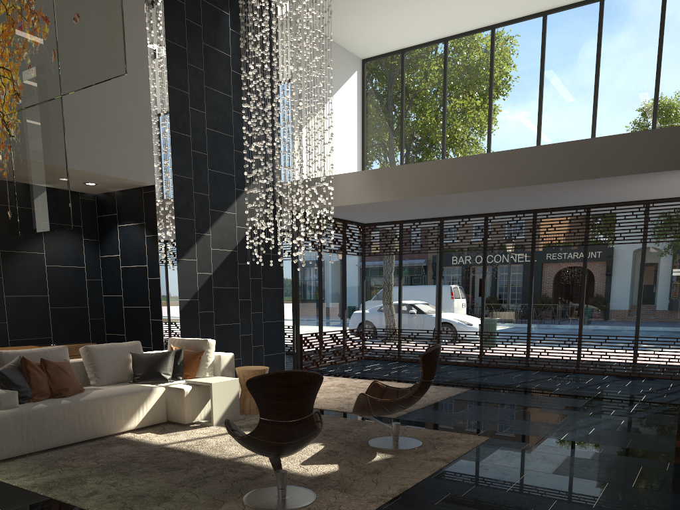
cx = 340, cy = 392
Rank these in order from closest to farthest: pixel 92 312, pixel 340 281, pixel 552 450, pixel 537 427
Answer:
pixel 552 450 < pixel 537 427 < pixel 92 312 < pixel 340 281

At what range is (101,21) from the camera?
2308mm

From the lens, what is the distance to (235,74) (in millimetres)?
8529

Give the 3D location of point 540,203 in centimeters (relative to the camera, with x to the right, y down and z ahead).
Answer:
(324, -305, 925)

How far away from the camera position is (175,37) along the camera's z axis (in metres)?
7.58

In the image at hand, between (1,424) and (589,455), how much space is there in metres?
4.89

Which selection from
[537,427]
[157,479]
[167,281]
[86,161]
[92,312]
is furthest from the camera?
[92,312]

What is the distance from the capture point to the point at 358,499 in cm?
382

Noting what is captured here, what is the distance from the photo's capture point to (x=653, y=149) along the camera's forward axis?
22.6ft

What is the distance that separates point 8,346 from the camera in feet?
24.3

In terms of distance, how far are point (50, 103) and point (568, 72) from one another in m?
9.31

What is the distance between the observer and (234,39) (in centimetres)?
844

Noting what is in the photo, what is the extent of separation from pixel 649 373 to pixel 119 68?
921 cm

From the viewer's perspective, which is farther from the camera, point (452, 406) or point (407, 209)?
point (407, 209)

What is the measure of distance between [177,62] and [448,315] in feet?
20.4

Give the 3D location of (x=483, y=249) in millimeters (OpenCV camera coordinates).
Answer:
(2637, -2626, 10501)

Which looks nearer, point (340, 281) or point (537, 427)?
point (537, 427)

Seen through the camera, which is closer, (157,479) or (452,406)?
(157,479)

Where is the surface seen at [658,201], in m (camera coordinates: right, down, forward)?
(4.95, -2.97, 8.90)

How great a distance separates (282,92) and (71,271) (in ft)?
12.7

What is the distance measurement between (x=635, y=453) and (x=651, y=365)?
5.13m

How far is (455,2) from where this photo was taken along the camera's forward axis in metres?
9.11

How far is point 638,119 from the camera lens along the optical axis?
8912 millimetres
